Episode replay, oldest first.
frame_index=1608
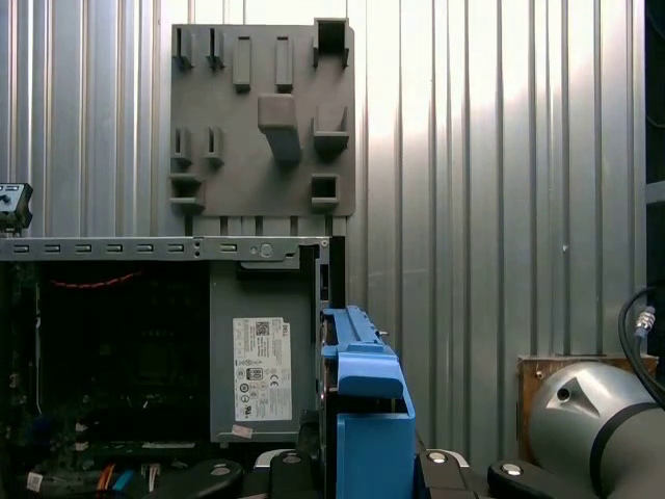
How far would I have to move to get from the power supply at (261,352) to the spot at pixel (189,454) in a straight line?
20.1 cm
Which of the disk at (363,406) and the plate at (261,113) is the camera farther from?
the plate
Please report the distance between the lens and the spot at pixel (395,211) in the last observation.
47.2 cm
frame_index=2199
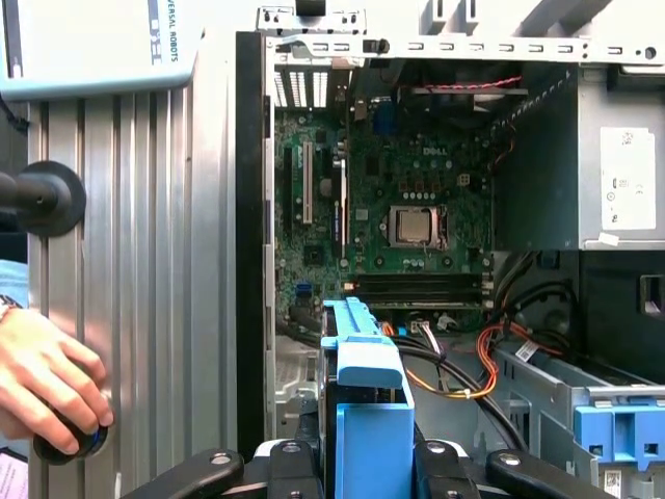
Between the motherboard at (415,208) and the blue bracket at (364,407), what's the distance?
35.7 cm
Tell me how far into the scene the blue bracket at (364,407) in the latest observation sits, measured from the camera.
10.8 cm
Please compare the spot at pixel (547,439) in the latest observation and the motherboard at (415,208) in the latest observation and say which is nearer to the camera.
the spot at pixel (547,439) in the latest observation
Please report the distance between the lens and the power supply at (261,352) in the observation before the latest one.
30.7 cm
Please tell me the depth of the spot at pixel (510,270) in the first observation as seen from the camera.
47.5 cm
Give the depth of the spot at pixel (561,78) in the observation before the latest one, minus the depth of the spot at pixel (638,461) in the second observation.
17.8 cm
